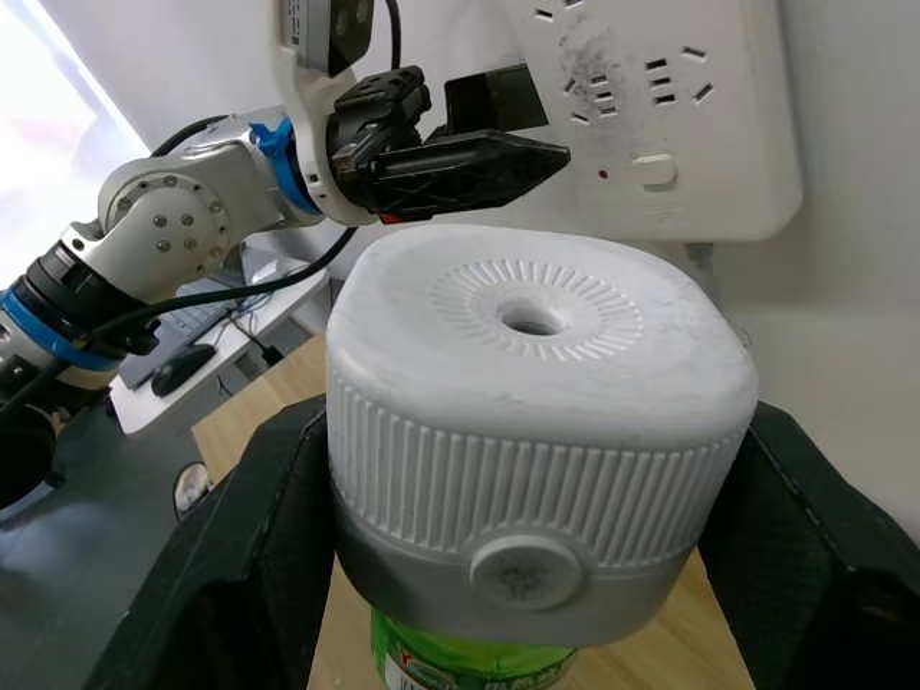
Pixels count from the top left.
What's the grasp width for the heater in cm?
5.1
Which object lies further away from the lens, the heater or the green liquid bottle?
green liquid bottle
